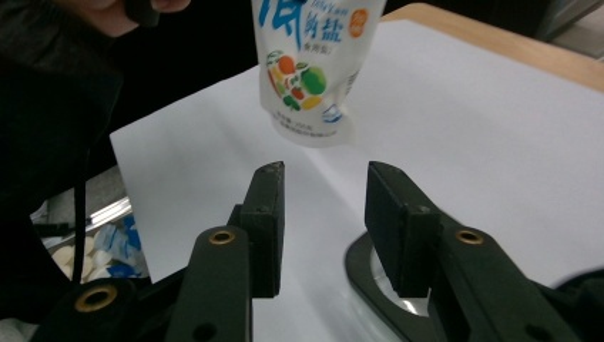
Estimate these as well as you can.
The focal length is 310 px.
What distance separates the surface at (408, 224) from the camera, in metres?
About 0.073 m
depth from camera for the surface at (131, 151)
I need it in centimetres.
About 41.4 cm
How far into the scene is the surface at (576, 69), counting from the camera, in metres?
About 0.401 m
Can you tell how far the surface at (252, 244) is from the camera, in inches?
About 3.0 in
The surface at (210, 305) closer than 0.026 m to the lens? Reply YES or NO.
NO
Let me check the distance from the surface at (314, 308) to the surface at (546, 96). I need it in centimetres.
About 35.2 cm
